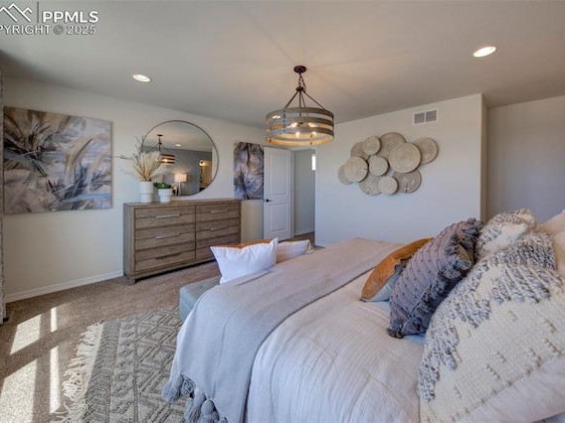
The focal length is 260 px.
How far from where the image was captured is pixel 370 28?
6.24 feet

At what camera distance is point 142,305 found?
270 centimetres

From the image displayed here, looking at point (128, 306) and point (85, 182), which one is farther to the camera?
point (85, 182)

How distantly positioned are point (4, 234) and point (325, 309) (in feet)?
11.9

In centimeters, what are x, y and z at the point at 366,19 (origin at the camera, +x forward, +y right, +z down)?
(181, 61, -138)

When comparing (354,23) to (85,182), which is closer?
(354,23)

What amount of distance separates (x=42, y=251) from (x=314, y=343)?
3620 mm

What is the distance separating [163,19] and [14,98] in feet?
7.48

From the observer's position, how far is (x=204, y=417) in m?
1.18

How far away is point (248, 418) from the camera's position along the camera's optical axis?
103cm

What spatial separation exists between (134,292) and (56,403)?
1604 mm

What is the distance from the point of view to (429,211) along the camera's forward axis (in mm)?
3757

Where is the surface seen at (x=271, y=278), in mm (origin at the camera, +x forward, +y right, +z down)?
(1548, -65, 406)

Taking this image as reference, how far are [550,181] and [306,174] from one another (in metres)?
4.58

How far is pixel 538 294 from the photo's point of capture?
1.95 feet

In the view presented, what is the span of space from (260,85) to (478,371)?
3.12 metres

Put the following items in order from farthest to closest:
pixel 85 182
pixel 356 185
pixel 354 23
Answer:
pixel 356 185 > pixel 85 182 > pixel 354 23

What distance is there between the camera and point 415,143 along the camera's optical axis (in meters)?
3.79

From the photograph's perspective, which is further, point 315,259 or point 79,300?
point 79,300

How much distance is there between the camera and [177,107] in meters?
3.90

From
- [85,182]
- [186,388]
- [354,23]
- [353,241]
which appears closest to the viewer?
[186,388]

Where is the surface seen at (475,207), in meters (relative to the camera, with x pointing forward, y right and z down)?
(3.33, 2.61, -0.06)

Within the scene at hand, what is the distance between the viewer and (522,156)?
365 centimetres
